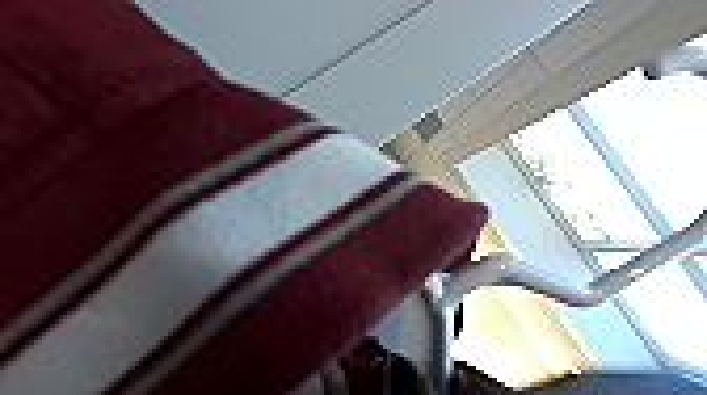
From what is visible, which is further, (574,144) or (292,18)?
(574,144)

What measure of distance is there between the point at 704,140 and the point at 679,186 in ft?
0.888

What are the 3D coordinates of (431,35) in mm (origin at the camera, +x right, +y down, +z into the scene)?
(89, -186, 405)

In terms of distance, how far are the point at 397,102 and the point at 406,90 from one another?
0.054ft

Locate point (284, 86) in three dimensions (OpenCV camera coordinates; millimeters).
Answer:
(-67, -127, 391)

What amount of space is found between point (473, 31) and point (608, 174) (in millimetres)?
1921

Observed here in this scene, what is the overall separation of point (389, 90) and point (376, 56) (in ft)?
0.122

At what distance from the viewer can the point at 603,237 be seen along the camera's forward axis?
86.53 inches

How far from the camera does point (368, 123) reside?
0.408 metres

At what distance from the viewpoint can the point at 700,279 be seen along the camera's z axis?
188.9 centimetres

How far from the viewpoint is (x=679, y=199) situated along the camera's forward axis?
1740 millimetres

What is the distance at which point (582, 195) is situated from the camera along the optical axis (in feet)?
6.959

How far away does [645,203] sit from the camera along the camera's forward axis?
6.107 ft

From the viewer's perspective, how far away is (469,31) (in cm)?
41.1

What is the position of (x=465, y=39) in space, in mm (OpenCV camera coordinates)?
(127, -184, 411)

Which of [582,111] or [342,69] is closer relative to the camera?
[342,69]

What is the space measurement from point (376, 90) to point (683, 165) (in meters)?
1.889

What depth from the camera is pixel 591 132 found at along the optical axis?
1.840 m

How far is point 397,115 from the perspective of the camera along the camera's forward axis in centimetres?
41.3

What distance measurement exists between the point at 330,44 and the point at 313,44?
1.7 centimetres
